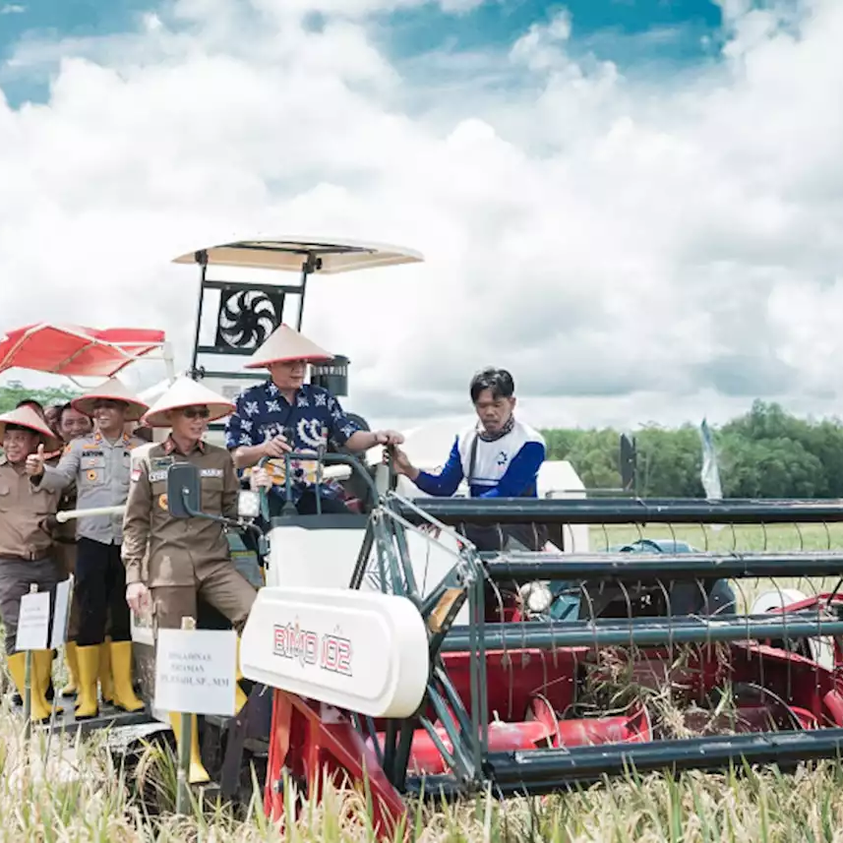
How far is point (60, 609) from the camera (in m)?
6.438
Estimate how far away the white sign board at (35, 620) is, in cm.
628.1
